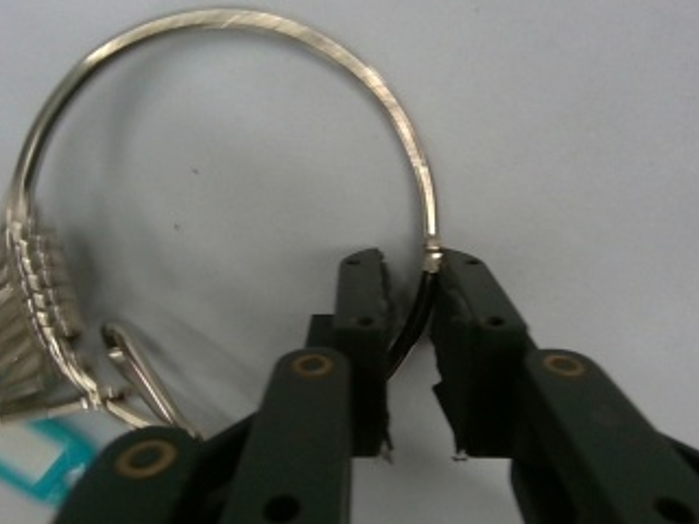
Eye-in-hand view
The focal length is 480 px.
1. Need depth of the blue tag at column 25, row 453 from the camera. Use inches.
5 in
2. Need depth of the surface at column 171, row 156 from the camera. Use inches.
4 in
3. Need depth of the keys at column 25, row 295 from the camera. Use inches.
4 in
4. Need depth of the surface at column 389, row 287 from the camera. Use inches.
4 in
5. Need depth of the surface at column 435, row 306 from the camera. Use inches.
4 in
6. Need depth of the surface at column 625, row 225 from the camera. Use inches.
4 in
